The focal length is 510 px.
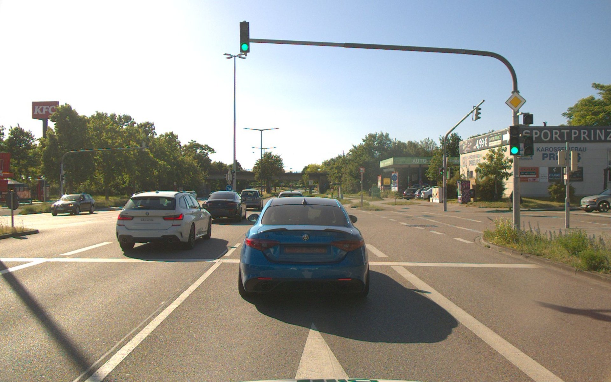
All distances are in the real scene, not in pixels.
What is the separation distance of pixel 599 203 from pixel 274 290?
32368 mm

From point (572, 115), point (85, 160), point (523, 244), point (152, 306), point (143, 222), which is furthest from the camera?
point (572, 115)

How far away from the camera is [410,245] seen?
14.7m

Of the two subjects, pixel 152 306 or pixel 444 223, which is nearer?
pixel 152 306

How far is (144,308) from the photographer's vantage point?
266 inches

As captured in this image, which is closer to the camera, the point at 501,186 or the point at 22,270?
the point at 22,270

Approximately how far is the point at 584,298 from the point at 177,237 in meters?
8.49

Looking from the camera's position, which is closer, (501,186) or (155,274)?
(155,274)

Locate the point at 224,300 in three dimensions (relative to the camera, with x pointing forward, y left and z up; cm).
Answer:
(729, 122, -152)

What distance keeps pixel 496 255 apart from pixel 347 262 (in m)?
7.43

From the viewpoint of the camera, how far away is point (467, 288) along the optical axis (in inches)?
327

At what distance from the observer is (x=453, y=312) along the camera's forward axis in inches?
261

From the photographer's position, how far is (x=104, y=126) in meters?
71.5

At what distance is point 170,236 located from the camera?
39.4 feet

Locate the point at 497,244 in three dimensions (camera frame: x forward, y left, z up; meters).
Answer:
(14.33, -5.22, -1.49)

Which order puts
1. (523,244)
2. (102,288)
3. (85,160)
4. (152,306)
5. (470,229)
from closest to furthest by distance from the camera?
(152,306) → (102,288) → (523,244) → (470,229) → (85,160)

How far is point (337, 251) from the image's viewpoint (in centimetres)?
647

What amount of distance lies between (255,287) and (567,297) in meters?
4.82

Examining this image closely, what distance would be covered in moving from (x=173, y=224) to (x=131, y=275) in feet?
9.74

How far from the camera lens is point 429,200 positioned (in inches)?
2135

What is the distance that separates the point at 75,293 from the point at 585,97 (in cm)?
7820

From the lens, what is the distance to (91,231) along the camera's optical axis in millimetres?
19402

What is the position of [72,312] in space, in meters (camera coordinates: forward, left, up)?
(6.48, 3.00, -1.50)
